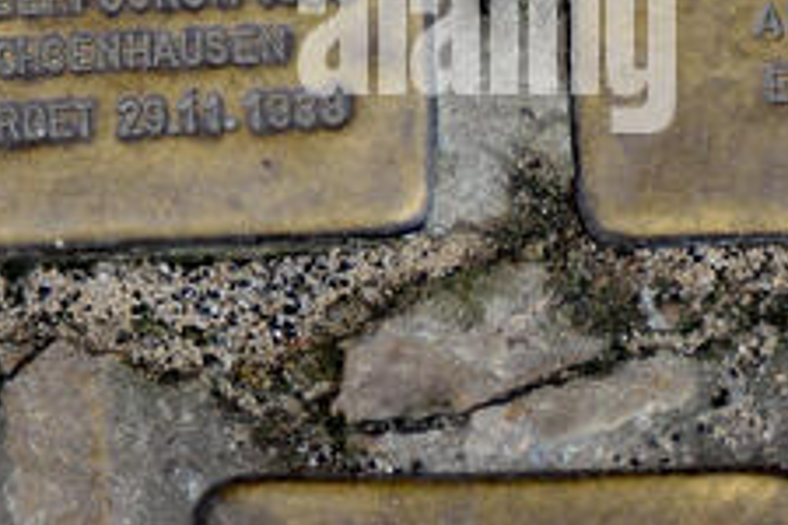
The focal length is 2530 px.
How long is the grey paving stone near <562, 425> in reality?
around 55 mm
